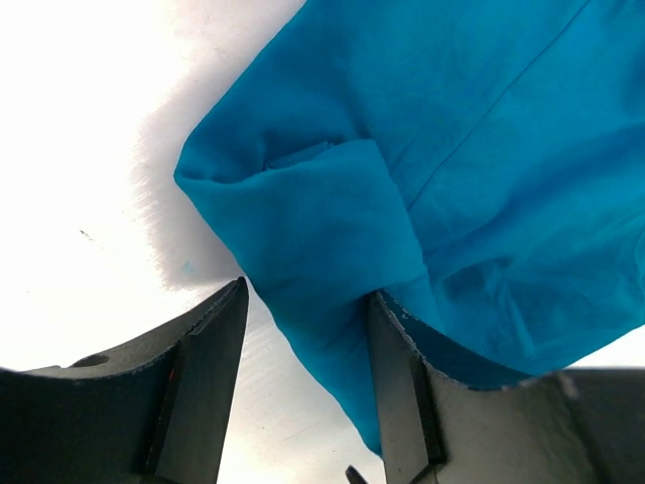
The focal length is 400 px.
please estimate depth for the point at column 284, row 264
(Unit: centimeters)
approximately 13.9 centimeters
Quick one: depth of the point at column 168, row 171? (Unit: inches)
approximately 5.3 inches
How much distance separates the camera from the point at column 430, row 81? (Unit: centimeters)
approximately 14.1 centimeters
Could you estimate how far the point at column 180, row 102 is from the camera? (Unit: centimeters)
approximately 12.5 centimeters
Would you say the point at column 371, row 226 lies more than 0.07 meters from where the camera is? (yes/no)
yes
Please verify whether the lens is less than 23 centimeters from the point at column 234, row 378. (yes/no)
yes
